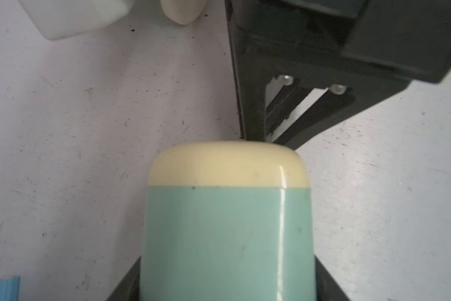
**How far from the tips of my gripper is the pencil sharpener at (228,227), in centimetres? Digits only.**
3.4

